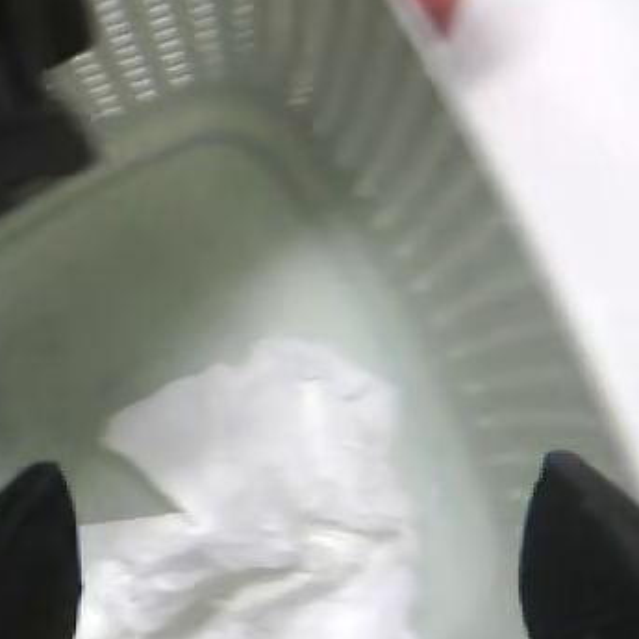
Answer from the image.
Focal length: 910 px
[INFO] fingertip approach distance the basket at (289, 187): 7.7 inches
